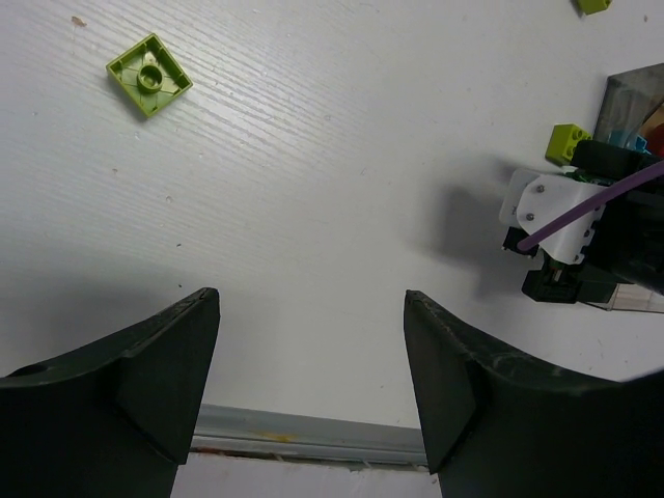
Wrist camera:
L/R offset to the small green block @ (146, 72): 4 inches left
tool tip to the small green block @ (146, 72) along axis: 5 inches
